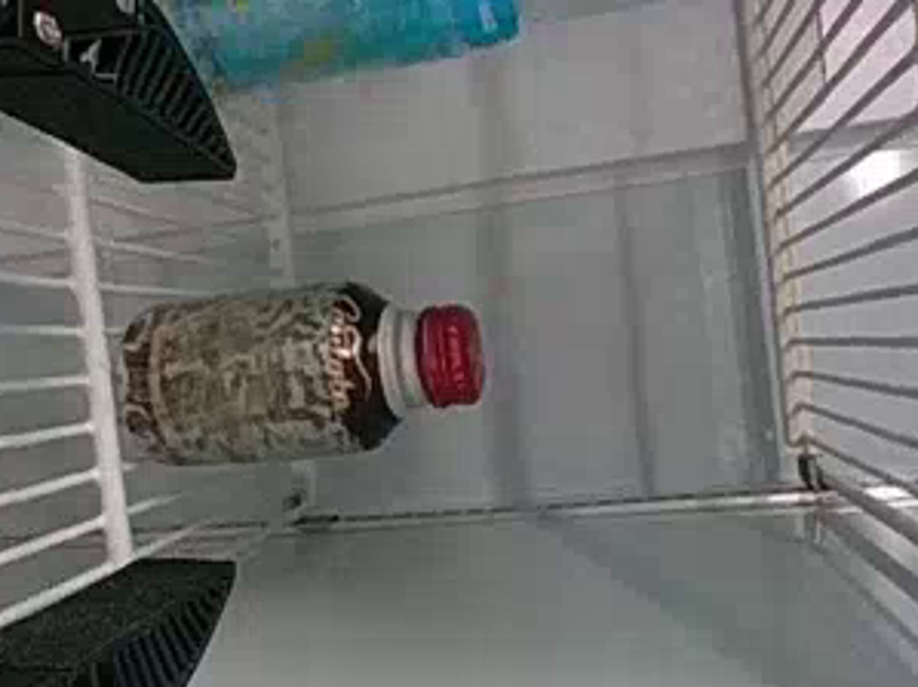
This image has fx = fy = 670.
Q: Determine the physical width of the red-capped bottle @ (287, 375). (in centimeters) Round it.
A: 6 cm
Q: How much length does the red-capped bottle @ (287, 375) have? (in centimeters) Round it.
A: 13 cm
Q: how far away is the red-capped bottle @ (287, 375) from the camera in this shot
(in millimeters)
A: 225 mm
